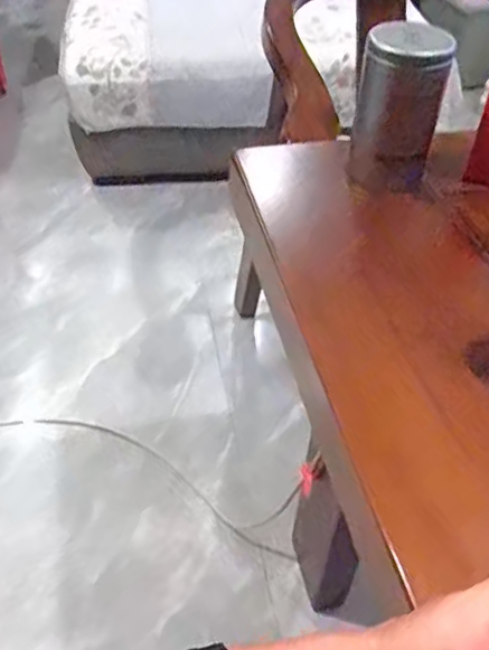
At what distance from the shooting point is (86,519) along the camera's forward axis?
116.0 cm

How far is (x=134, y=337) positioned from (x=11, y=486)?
44.6 cm

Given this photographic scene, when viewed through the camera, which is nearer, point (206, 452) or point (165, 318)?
point (206, 452)

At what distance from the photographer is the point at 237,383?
144.1 cm

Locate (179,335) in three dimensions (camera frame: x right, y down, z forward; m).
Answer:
(-0.153, 0.024, 1.527)

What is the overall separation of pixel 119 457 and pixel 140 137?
3.674ft

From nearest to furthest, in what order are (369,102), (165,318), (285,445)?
(369,102), (285,445), (165,318)

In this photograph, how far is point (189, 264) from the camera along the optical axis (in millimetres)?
1713

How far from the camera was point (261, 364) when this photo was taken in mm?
1478

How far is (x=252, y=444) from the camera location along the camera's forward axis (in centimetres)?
130.0

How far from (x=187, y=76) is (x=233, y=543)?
1382 mm

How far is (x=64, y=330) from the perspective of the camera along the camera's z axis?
1.498m

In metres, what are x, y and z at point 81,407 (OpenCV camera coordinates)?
(-0.334, 0.169, 1.326)

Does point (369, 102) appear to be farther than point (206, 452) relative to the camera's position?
No

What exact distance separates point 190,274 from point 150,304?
14.9 centimetres

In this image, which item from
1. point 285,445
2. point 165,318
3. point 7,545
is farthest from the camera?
point 165,318

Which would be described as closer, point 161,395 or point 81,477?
point 81,477

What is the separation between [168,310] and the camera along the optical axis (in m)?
1.592

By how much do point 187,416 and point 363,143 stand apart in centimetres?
80.6

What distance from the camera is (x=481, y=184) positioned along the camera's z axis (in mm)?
727

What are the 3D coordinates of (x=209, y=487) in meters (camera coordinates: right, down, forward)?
(-0.064, 0.299, 1.205)

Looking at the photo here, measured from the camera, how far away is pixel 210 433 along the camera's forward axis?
4.360 feet

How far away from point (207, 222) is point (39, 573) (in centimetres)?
103.2
